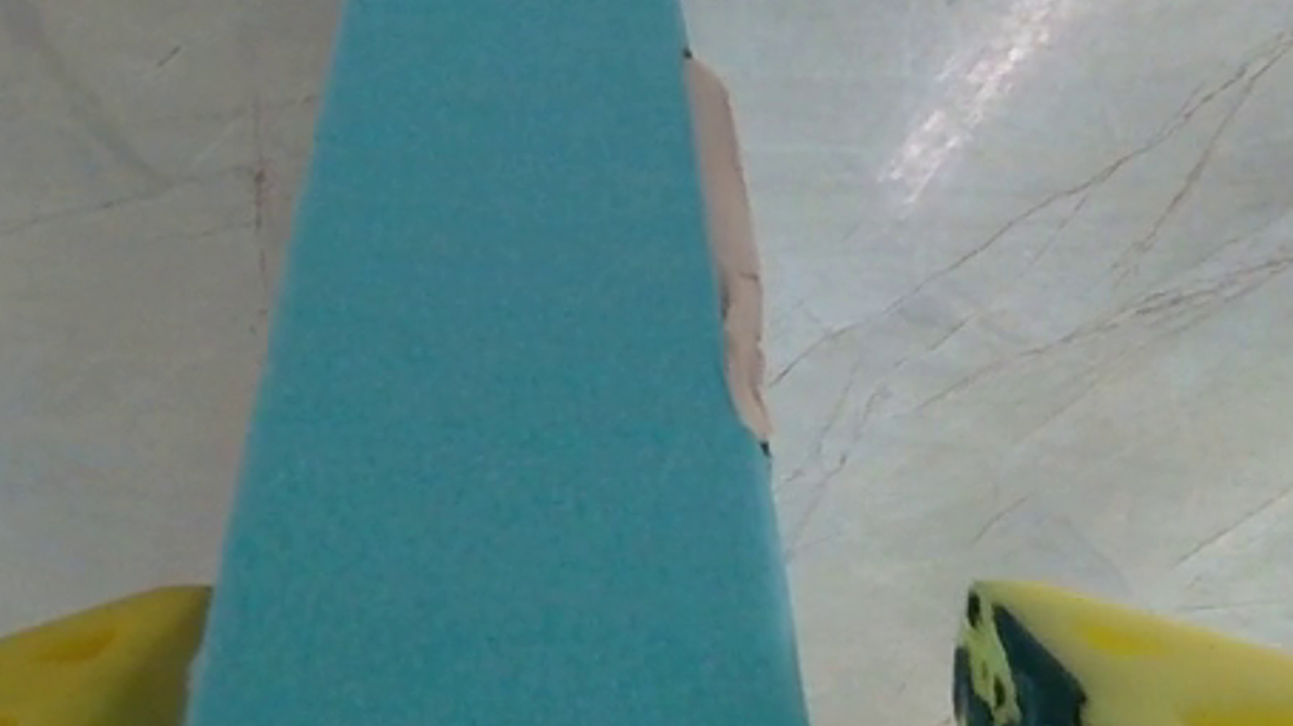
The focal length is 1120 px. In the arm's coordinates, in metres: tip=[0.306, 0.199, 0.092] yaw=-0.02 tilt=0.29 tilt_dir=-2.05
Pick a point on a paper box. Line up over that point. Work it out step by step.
Paper box: at (502, 388)
Going straight down, the gripper lands at: (663, 87)
Offset right in the image ≈ -0.006 m
Offset up in the image ≈ 0.032 m, ignoring height (the point only appears below the landing spot because of the viewpoint)
Image right, in the arm's axes = (cos(yaw), sin(yaw)) = (cos(-0.02), sin(-0.02)) = (1.000, -0.020)
Image up, in the arm's axes = (-sin(yaw), cos(yaw)) = (0.020, 1.000)
Move = offset right * image right + offset up * image up = -0.006 * (1.000, -0.020) + 0.032 * (0.020, 1.000) = (-0.005, 0.032) m
New position = tip + move = (0.306, 0.199) + (-0.005, 0.032) = (0.301, 0.231) m
Length of the move = sqrt((-0.005)^2 + 0.032^2) = 0.032 m
Lined up before moving (within 0.02 m)? 0.032 >= 0.02, so no
